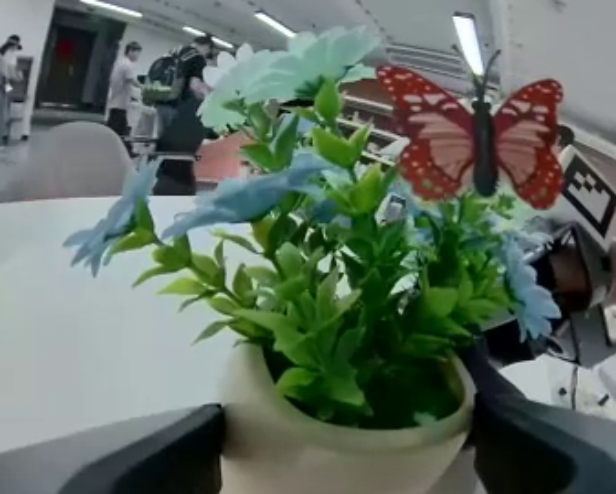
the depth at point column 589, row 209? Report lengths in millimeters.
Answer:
137
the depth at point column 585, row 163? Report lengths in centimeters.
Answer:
15.0
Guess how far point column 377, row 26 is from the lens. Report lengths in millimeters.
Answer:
3438
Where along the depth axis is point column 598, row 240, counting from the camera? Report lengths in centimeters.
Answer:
13.0
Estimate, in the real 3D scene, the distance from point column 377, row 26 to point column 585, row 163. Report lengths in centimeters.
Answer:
465.3
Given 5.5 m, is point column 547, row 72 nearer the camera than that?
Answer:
yes
